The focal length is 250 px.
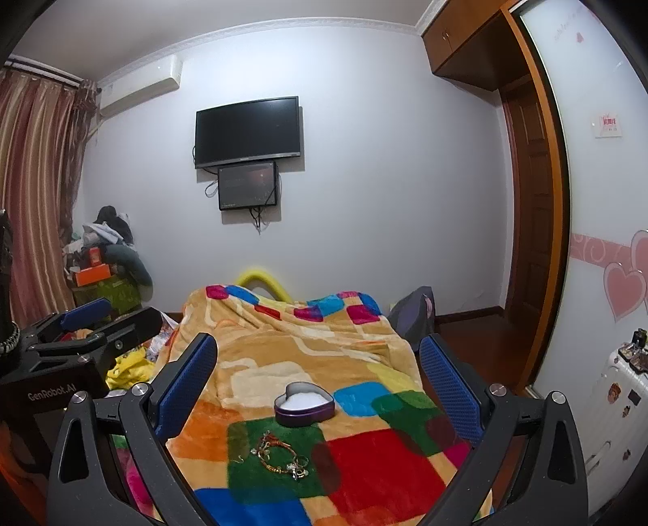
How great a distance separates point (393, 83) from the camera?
4.645 feet

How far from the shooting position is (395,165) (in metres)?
1.563

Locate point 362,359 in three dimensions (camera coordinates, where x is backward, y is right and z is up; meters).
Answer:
(-0.587, 0.117, -0.229)

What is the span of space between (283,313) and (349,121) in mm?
1338

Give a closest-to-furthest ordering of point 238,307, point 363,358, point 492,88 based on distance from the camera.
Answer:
point 363,358
point 238,307
point 492,88

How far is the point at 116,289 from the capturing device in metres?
1.386

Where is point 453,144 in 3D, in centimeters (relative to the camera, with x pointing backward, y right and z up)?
(-152.4, 105.1, 93.4)

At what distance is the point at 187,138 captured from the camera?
147.7 centimetres

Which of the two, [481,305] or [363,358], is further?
[481,305]

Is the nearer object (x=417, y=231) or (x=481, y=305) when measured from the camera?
(x=417, y=231)

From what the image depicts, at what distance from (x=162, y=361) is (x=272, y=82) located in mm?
1795

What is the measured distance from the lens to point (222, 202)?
1518 mm

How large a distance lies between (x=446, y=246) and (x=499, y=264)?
62.7cm

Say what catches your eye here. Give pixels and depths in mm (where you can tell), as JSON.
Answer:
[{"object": "white suitcase", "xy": [616, 389]}, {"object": "heart-shaped purple box", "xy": [305, 404], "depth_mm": 391}, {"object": "colourful checked blanket", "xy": [292, 340], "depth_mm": 625}]

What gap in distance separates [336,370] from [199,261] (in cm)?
149.0

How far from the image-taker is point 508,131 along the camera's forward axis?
4.549 feet

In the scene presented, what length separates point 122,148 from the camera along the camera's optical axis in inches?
56.97

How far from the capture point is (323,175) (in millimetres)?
1573
